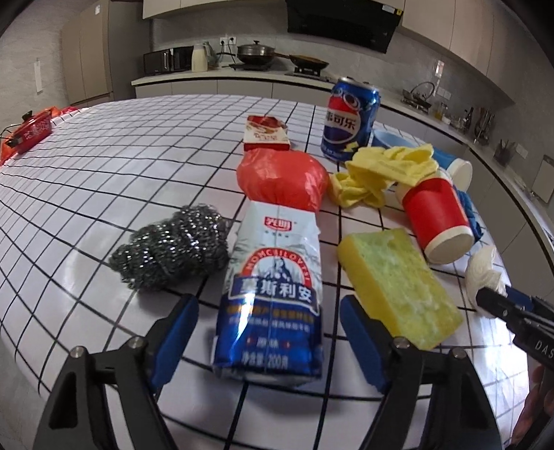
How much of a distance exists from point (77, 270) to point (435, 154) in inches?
18.08

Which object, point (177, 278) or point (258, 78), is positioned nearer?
point (177, 278)

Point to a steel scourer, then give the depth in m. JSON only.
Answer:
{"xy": [171, 249], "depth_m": 0.113}

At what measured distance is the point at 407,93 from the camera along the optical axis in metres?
1.43

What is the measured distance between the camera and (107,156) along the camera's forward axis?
0.26 m

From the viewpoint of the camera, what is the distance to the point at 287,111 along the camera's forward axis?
1.440 feet

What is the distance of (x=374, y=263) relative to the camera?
0.14 meters

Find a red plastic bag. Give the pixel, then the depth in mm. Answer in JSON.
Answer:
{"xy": [285, 178], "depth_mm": 147}

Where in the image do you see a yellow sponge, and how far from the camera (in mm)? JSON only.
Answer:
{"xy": [398, 285], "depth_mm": 128}

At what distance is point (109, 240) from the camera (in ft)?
0.50

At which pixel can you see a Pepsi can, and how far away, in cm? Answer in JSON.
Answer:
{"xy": [350, 123], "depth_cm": 23.9}

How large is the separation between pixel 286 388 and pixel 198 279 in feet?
0.30

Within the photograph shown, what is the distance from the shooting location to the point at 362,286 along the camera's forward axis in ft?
0.46

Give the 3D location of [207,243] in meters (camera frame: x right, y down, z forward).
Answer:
(-0.039, 0.010, 0.121)

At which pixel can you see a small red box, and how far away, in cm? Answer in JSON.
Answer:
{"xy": [266, 134], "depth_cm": 24.7}

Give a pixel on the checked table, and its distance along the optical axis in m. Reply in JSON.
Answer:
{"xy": [91, 194], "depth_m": 0.193}

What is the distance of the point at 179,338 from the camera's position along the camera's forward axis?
0.08 m

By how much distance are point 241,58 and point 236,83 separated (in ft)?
1.09

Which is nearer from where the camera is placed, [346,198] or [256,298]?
[256,298]

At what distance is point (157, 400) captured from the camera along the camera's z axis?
0.08 m

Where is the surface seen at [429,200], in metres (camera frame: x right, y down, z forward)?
(0.141, -0.025, 0.170)

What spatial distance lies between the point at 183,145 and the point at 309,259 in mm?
259

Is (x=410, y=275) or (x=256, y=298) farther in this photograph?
(x=410, y=275)
